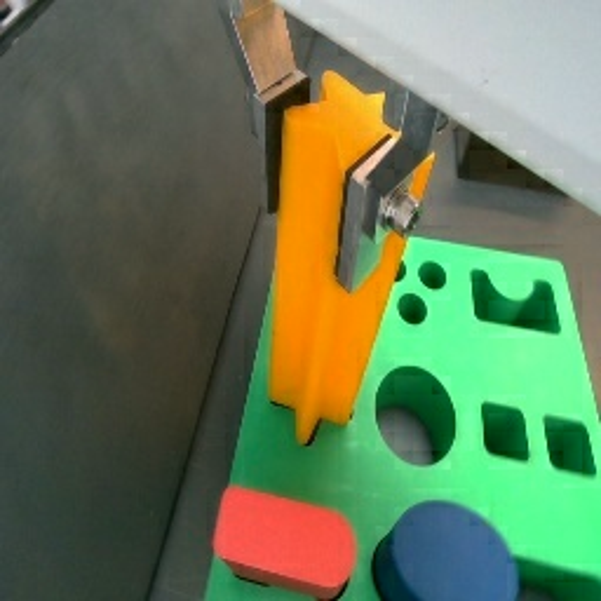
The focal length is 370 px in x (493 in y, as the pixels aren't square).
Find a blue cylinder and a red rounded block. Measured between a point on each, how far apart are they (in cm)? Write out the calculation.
Blue cylinder: pixel (440, 550), depth ≈ 16.2 cm
Red rounded block: pixel (261, 536), depth ≈ 16.5 cm
Offset across the image ≈ 7.9 cm
Depth offset = 16.5 − 16.2 = 0.3 cm
Distance = √(offset across the image² + depth offset²) = √(7.9² + 0.3²) = 7.9 cm
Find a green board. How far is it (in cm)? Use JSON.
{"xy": [480, 346], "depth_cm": 26.3}
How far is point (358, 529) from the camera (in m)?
0.211
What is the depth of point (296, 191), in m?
0.133
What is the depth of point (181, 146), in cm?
32.8
